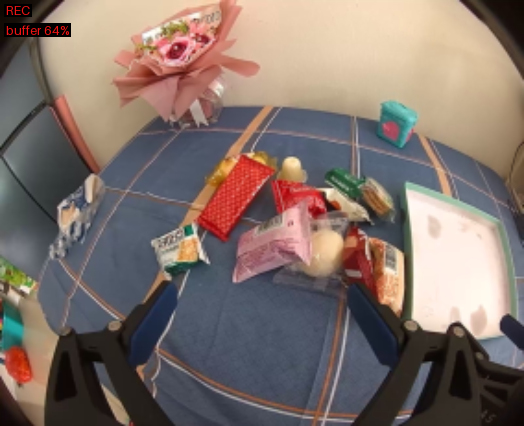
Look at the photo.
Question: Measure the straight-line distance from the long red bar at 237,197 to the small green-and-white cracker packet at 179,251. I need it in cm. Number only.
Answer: 10.6

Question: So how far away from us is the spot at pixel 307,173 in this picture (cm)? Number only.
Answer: 31.7

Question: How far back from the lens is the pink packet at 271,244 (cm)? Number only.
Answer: 18.8

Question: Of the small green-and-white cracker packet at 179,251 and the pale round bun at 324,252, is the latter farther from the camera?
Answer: No.

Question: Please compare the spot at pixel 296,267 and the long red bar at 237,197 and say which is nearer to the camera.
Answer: spot at pixel 296,267

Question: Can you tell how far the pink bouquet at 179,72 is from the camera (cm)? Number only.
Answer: 30.4

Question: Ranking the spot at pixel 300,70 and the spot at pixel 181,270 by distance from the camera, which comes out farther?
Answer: spot at pixel 300,70

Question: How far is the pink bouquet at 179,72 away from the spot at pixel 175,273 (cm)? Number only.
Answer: 39.1

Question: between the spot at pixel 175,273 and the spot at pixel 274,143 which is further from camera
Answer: spot at pixel 274,143

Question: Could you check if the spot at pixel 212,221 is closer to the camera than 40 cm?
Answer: Yes.

